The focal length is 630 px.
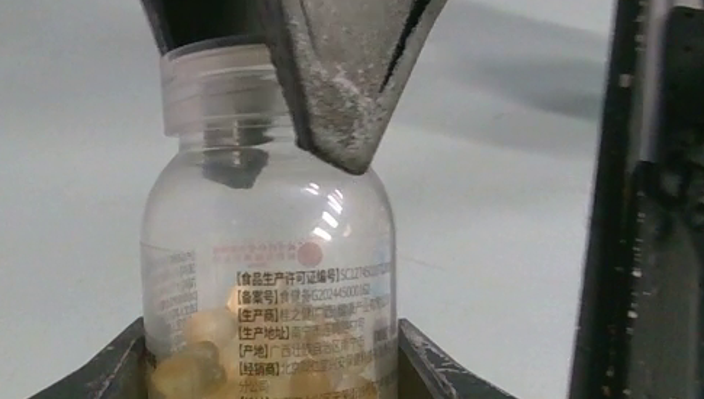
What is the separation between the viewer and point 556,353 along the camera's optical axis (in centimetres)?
42.8

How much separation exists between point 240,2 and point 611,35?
0.522 m

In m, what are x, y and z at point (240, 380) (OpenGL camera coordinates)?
(-0.019, -0.030, -0.101)

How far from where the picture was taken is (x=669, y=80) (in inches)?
21.23

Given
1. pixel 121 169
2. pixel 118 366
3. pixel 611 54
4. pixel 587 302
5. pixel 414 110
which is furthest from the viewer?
pixel 611 54

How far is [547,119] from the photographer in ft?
1.744

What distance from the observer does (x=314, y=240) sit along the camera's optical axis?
0.345 ft

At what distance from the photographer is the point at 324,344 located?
0.342 ft

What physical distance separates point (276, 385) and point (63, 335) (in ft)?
1.192

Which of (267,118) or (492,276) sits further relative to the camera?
(492,276)

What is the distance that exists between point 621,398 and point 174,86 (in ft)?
1.287

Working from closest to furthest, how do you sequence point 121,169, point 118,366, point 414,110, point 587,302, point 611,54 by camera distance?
point 118,366
point 587,302
point 121,169
point 414,110
point 611,54

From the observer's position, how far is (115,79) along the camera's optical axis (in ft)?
1.720

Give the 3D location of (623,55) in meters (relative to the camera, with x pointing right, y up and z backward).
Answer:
(0.230, 0.122, -0.573)

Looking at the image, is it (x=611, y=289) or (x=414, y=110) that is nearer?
(x=611, y=289)

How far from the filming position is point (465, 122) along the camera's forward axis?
20.66 inches

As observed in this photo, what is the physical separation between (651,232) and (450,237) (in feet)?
0.470

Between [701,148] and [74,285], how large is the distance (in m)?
0.477

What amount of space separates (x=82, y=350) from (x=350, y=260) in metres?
0.359

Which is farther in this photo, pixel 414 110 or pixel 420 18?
pixel 414 110

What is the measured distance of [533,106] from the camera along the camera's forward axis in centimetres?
53.8

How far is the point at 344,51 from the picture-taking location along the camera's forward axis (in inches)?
4.07

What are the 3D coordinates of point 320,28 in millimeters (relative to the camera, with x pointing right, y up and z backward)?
(-5, 27, -101)
